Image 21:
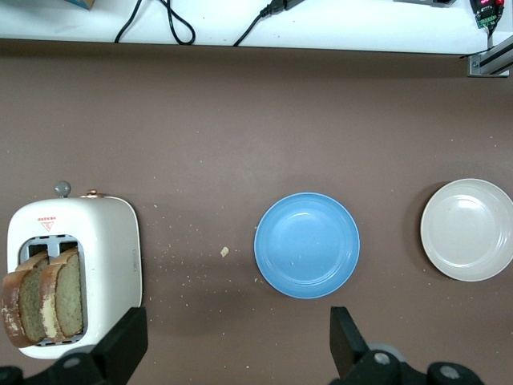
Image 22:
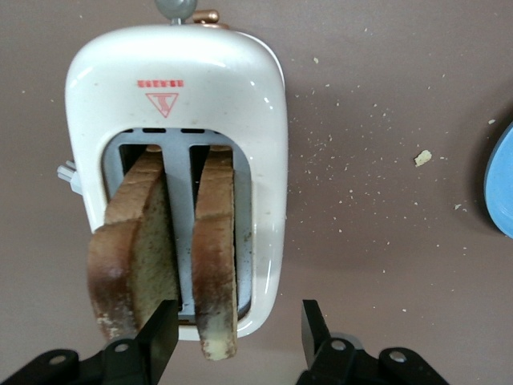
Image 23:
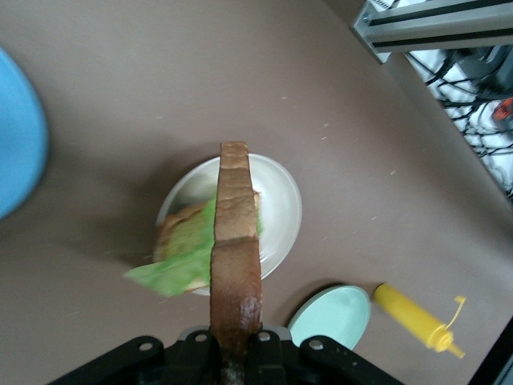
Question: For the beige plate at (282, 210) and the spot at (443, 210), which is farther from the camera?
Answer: The spot at (443, 210).

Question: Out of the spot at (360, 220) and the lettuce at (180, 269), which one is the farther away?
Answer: The spot at (360, 220).

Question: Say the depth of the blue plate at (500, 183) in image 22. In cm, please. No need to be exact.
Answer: Roughly 34 cm.

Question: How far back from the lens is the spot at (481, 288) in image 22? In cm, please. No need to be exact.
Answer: Roughly 42 cm.

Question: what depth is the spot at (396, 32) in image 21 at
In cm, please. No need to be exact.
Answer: Roughly 63 cm.

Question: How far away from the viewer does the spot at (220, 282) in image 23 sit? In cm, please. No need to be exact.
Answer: Roughly 12 cm.

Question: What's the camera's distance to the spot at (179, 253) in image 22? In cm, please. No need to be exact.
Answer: Roughly 21 cm.

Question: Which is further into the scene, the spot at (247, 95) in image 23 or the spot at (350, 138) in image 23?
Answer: The spot at (350, 138) in image 23.

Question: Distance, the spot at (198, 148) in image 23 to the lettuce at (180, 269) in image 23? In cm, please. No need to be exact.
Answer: Roughly 14 cm.

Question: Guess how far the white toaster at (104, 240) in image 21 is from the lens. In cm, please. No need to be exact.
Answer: Roughly 45 cm.

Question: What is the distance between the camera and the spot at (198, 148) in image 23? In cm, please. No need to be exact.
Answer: Roughly 37 cm.

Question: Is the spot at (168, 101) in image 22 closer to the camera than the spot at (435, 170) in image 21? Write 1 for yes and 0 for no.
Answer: 1

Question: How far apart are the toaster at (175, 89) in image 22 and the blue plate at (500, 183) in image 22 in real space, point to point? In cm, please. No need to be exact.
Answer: Roughly 36 cm.

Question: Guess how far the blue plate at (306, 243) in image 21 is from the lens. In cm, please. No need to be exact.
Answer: Roughly 59 cm.

